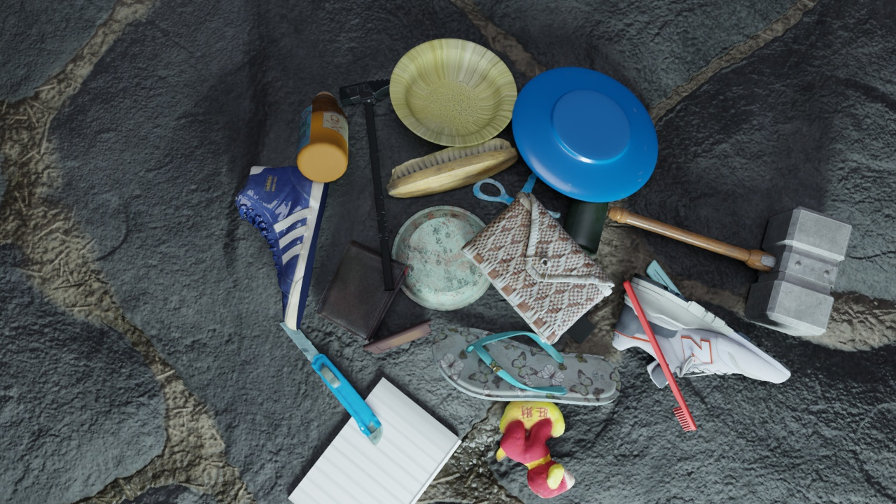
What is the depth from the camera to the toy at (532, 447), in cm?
88.0
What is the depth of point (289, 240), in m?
0.85
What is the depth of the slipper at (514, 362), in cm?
88.2
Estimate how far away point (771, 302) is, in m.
0.86
